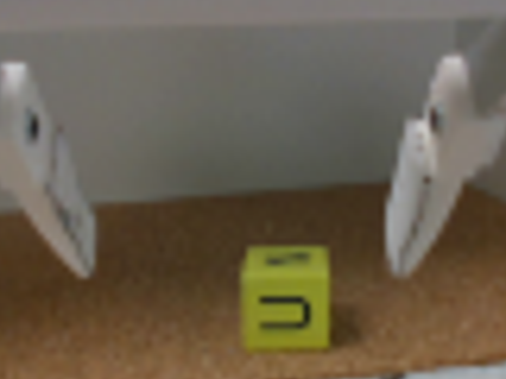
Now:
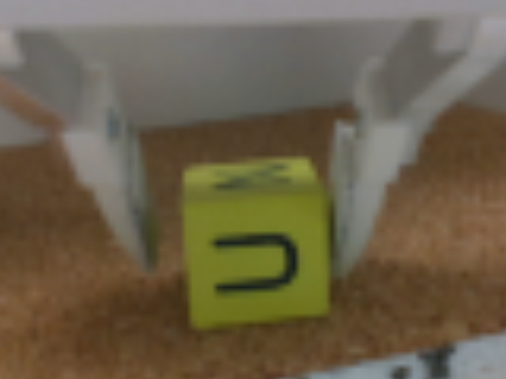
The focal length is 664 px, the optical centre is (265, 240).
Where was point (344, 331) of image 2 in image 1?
[337, 360]
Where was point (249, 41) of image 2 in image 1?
[311, 128]
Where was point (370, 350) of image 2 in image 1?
[349, 372]
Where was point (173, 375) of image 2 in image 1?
[231, 376]
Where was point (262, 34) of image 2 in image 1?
[321, 123]
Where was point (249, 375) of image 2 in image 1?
out of view
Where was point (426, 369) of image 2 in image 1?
out of view
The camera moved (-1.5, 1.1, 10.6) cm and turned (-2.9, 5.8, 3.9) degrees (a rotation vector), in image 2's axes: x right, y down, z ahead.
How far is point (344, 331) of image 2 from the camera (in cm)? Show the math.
Same point in image 1: (337, 360)
Lens distortion: small
Corrected for the turn = (337, 360) rotated by (2.9, -5.8, -3.9) degrees = (276, 322)
Disparity in x = 276 - 344 = -68 px
Pixels from centre = 276 - 265 = 11 px
Depth = (focal length * move right - pixels from centre * move ahead) / disparity = (664 * (-1.5) - 11 * 10.6) / (-68) = (-996 - 116.6) / (-68) = -1112.6 / (-68) = 16.4 cm
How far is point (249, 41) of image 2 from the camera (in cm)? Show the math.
Same point in image 1: (311, 128)
Lens distortion: small
Corrected for the turn = (311, 128) rotated by (2.9, -5.8, -3.9) degrees = (235, 93)
Disparity in y = 93 - 41 = 52 px
Pixels from centre = 93 - 240 = -147 px
Depth = (focal length * move down - pixels from centre * move ahead) / disparity = (664 * 1.1 - (-147) * 10.6) / 52 = (730.4 - (-1558.2)) / 52 = 2288.6 / 52 = 44.0 cm
